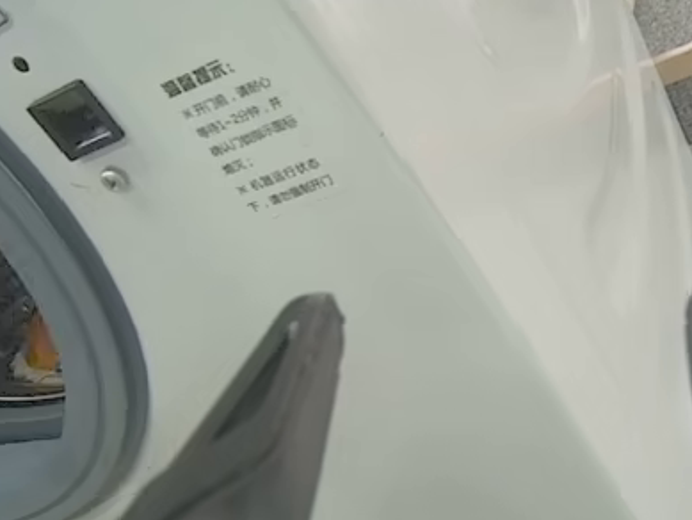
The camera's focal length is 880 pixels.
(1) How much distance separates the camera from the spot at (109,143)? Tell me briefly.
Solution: It's 29.0 cm away.
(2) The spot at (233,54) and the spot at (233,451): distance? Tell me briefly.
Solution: About 16.8 cm.
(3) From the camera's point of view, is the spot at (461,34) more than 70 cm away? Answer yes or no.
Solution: No.
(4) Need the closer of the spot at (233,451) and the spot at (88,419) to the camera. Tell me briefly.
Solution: The nearer one is the spot at (233,451).
